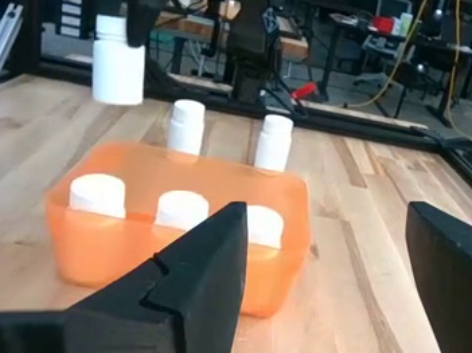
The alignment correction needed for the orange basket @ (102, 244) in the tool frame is fourteen centimetres left and eleven centimetres down.
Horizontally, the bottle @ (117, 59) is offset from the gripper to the left.
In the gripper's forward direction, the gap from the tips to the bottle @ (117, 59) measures twenty-seven centimetres.
